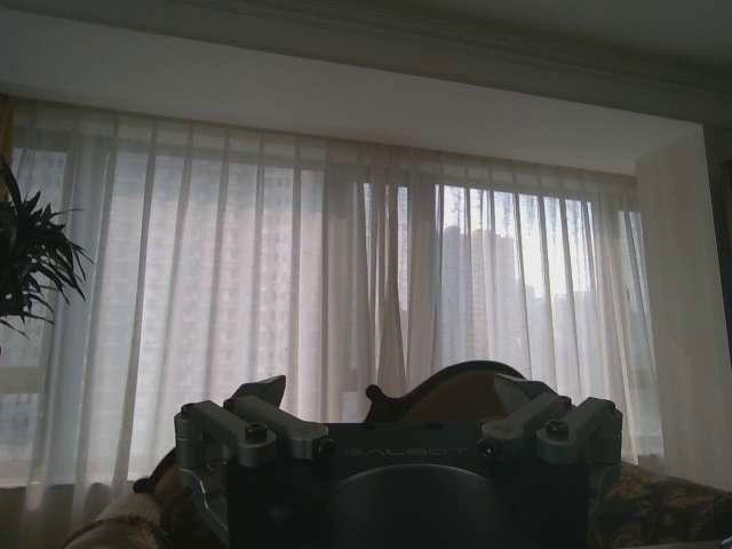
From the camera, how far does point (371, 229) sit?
2649 millimetres

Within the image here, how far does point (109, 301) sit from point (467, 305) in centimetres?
196.4

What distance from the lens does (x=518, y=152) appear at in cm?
264.1

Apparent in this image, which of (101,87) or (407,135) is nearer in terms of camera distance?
(101,87)

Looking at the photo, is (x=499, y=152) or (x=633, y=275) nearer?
(x=499, y=152)

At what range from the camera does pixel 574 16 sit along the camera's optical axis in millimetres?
1829

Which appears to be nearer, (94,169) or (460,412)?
(460,412)

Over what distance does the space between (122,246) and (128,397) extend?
76.1 centimetres

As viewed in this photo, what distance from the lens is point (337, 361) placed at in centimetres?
247.9

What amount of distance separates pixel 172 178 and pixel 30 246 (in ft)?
3.128

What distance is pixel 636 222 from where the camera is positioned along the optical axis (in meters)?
3.128

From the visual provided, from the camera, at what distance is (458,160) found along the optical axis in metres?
2.891

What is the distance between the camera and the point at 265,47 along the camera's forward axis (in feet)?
5.627

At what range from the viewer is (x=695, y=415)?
7.096 ft

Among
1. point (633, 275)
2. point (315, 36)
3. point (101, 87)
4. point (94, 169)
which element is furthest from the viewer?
point (633, 275)

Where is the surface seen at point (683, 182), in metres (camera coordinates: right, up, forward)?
(1.605, 0.498, 2.281)

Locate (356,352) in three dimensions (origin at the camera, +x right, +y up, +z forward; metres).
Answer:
(-0.068, -0.404, 2.511)

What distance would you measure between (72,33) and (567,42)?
6.566 ft

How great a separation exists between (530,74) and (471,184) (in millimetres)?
962

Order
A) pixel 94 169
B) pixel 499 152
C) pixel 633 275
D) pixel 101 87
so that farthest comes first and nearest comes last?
pixel 633 275 > pixel 499 152 > pixel 94 169 > pixel 101 87

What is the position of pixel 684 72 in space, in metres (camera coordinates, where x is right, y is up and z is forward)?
(1.517, 0.997, 2.151)

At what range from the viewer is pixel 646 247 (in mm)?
2467

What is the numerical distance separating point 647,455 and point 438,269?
1823 millimetres
